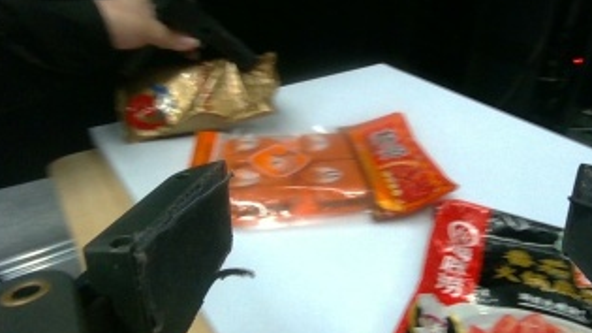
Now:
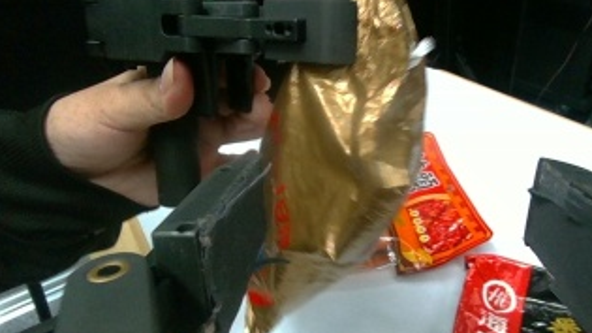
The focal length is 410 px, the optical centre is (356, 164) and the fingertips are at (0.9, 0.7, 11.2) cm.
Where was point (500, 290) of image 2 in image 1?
[464, 229]
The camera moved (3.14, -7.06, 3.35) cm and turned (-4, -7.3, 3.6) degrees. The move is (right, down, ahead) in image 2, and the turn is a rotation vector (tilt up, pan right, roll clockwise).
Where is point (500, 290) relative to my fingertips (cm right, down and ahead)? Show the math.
Same point in image 1: (464, 229)
Lens distortion: small
Corrected for the turn = (464, 229) rotated by (4, 7.3, -3.6) degrees = (524, 193)
Parallax in y = 193 - 290 = -97 px
Pixels from centre = 193 - 164 = 29 px
Depth = (focal length · move down - pixels from centre · move ahead) / parallax = (410 · (-7.06) - 29 · 3.35) / (-97) = (-2894.6 - 97.15) / (-97) = -2991.75 / (-97) = 30.8 cm
Right of the camera = (x - centre x) · depth / focal length = (500 - 356) · 30.8 / 410 = 10.8 cm
Down from the camera = (y - centre y) · depth / focal length = (290 - 164) · 30.8 / 410 = 9.5 cm
From the fingertips = (right, down, depth) - fingertips = (10.8, 9.5, 30.8) - (0.9, 0.7, 11.2) = (9.9, 8.8, 19.6) cm
Between the fingers? no
